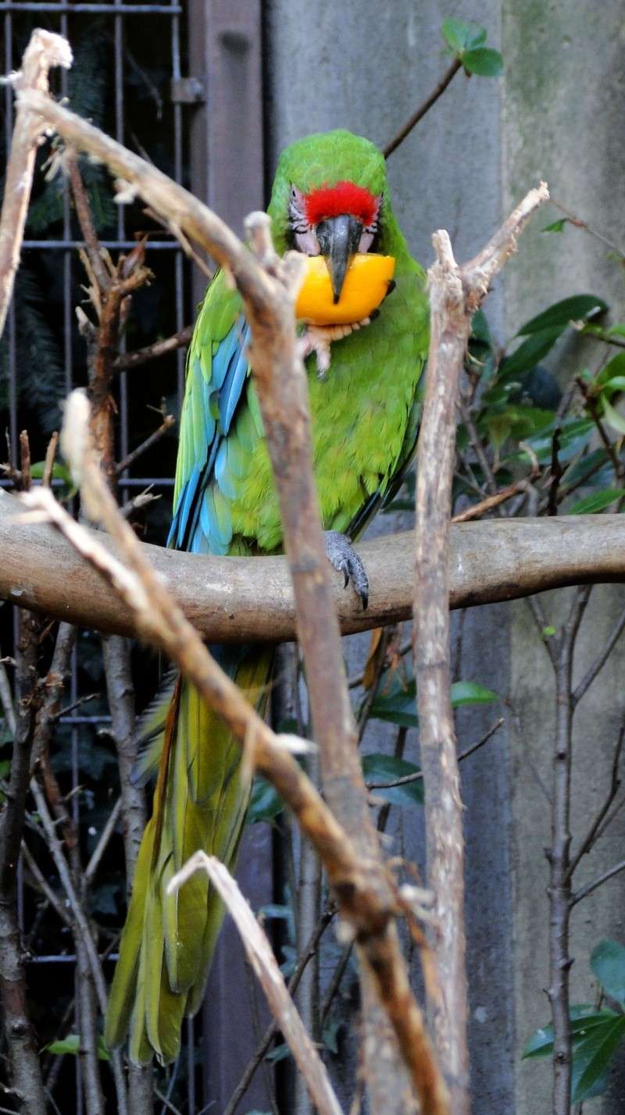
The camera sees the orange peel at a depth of 1.32 m.
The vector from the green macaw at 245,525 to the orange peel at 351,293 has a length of 0.25 m.
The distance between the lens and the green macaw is 1.48 m.
